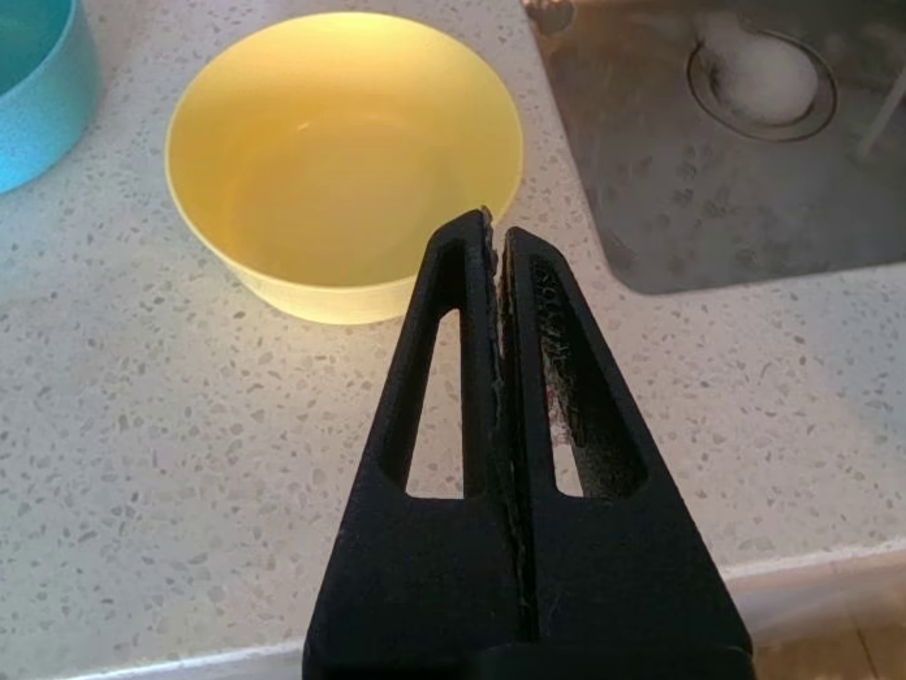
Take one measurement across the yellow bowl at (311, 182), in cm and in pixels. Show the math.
True span ≈ 12.0 cm
Opposite edges: (226, 267), (457, 39)
Span in pixels = √((457 − 226)² + (267 − 39)²) = 325 px
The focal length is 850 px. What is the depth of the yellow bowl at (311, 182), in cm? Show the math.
Distance from the camera = focal length × true span / span in pixels = 850 × 12.0 / 325 = 31.4 cm
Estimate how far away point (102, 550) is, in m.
0.262
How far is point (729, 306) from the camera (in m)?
0.307
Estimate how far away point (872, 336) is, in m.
0.302
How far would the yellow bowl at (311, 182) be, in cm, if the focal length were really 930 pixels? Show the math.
Distance from the camera = focal length × true span / span in pixels = 930 × 12.0 / 325 = 34.3 cm
